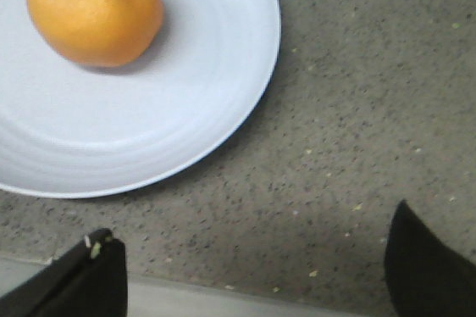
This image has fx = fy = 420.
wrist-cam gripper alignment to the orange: left 81 millimetres, up 61 millimetres
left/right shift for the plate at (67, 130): left 110 millimetres
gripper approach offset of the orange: 129 millimetres
